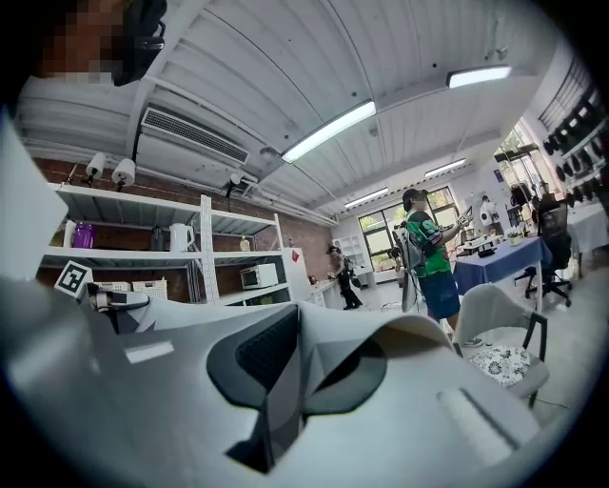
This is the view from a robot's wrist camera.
### 2 m — is the spot at pixel [311, 266] closer than that to the camera?
Options: No | Yes
No

### Distance of the spot at pixel [265, 111] from the lens?
Options: 1.31 m | 0.90 m | 0.61 m | 1.92 m
1.31 m

### i need the depth for the spot at pixel [364, 193]
Options: 3.97 m | 1.91 m | 8.24 m
3.97 m

### I'd like the distance from the camera to the spot at pixel [307, 250].
Options: 6.71 m | 3.82 m
3.82 m

### The spot at pixel [287, 264] vs the spot at pixel [385, 278], which is nearer the lens?
Options: the spot at pixel [287, 264] | the spot at pixel [385, 278]
the spot at pixel [287, 264]

